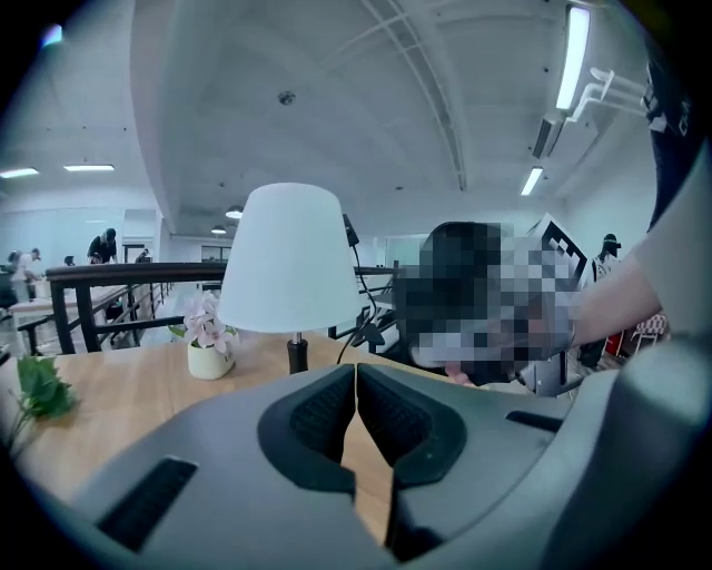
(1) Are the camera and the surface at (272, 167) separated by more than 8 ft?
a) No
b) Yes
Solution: b)
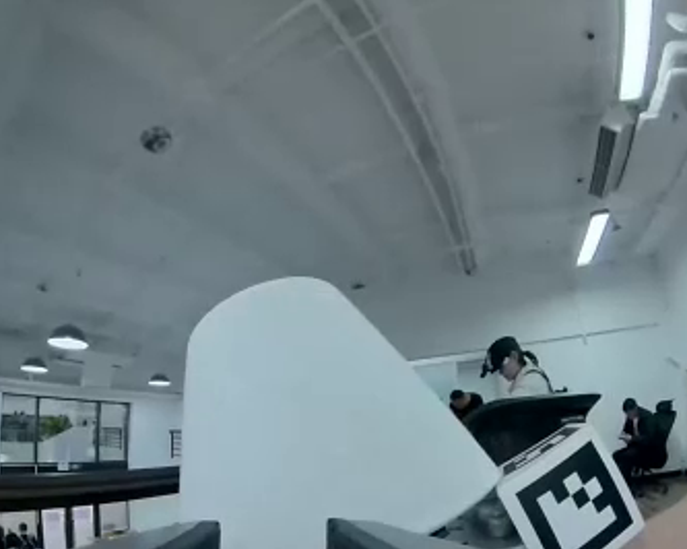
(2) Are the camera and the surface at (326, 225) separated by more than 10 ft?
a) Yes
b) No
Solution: a)
